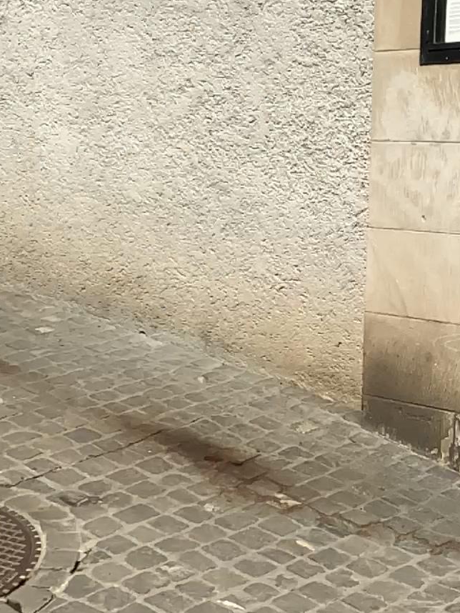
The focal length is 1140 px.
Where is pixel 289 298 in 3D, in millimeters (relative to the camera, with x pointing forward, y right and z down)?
(4417, 229, -32)

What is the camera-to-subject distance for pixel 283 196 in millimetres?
4351

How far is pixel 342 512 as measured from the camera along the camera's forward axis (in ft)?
11.4

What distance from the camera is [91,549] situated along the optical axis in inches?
123

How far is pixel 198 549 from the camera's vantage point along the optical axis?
10.3 feet

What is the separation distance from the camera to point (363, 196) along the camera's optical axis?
401cm

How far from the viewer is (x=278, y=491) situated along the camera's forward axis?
11.7 feet

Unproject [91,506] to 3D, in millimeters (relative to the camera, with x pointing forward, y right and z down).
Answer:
(3377, -405, 587)

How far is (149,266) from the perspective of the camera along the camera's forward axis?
4873 mm

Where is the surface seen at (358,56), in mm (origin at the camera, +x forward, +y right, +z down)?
(4017, 453, -875)

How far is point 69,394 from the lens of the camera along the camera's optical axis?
425cm

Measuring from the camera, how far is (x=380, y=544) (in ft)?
10.7
